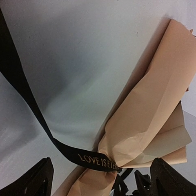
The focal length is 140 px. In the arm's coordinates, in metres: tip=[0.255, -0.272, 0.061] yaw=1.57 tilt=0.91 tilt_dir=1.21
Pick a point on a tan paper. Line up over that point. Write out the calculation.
Tan paper: pixel (159, 94)
Spot straight below the gripper: (54, 124)
Error right in the image: about 0.120 m
Error up in the image: about -0.013 m (measured in the arm's xy plane; from this camera angle, the point appears above the landing spot)
Image right, in the arm's axes = (cos(yaw), sin(yaw)) = (cos(1.57), sin(1.57)) = (0.001, 1.000)
Image up, in the arm's axes = (-sin(yaw), cos(yaw)) = (-1.000, 0.001)
Move = error right * image right + error up * image up = 0.120 * (0.001, 1.000) + (-0.013) * (-1.000, 0.001) = (0.013, 0.120) m
Goal = tip + move = (0.255, -0.272) + (0.013, 0.120) = (0.268, -0.152) m
Distance to move = sqrt(0.013^2 + 0.120^2) = 0.121 m
Lined up before moving (within 0.02 m)? 0.121 >= 0.02, so no
